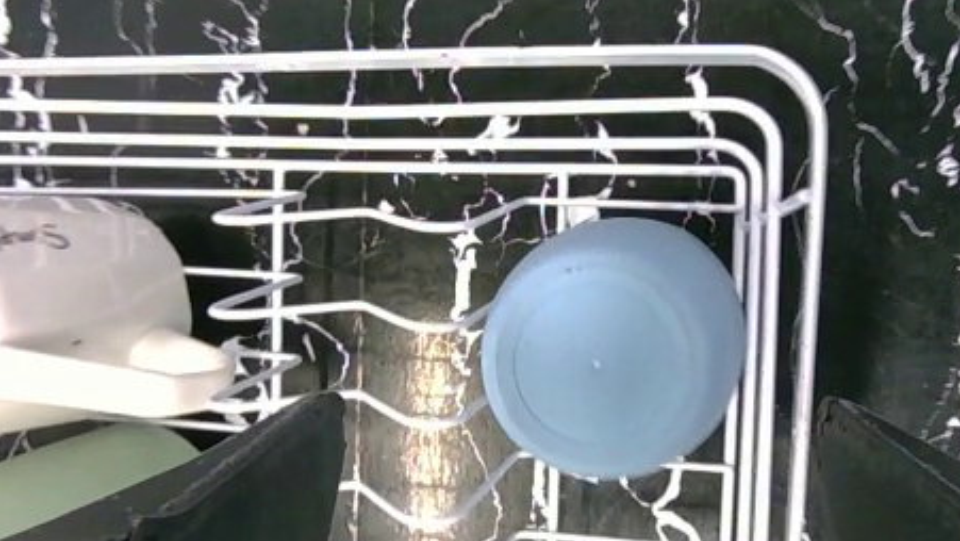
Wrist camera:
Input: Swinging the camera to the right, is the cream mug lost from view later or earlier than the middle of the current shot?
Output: Earlier
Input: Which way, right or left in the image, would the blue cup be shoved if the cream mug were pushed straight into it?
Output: Right
